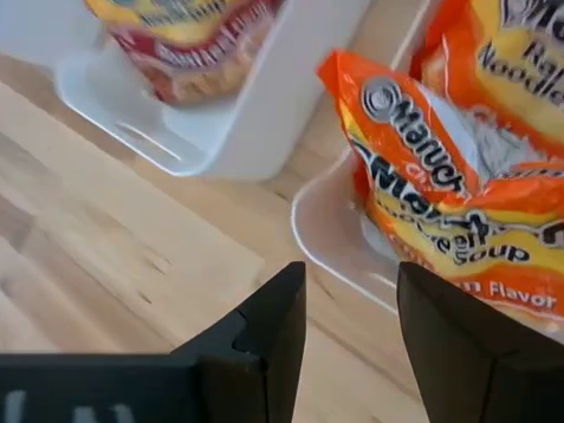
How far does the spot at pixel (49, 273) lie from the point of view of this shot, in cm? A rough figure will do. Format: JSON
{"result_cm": 36}
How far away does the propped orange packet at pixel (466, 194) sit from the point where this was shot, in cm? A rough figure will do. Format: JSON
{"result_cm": 13}
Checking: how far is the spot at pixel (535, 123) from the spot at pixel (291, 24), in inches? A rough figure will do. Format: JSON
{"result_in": 4}
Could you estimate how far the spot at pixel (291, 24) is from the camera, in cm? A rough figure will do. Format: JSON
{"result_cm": 18}
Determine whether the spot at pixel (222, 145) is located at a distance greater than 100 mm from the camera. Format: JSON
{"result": true}
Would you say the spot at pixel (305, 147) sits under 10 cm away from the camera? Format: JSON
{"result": false}
